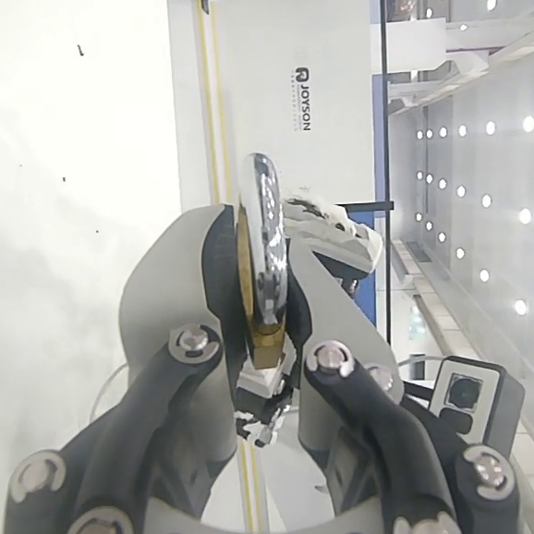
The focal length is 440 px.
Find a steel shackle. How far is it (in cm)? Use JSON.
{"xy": [263, 199], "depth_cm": 10.7}
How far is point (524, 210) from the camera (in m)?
5.527
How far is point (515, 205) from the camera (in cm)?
566.2
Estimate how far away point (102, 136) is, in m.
0.352
